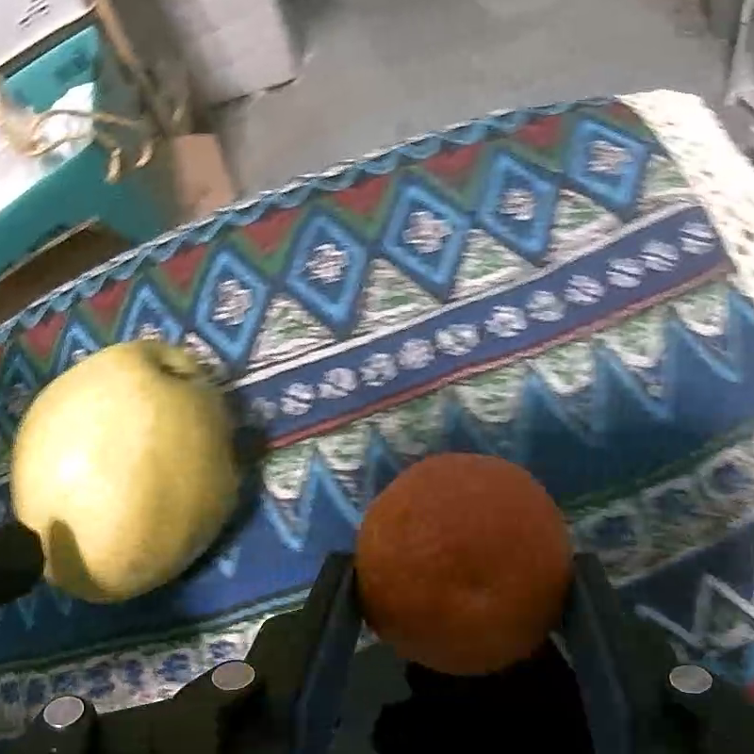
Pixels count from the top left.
width of the dark orange round fruit at (462, 555)?
a) 1.1 in
b) 1.6 in
Answer:
b
Camera-to-yellow fruit at (126, 474) range?
a) 5.2 in
b) 1.5 in
c) 2.8 in
Answer:
a
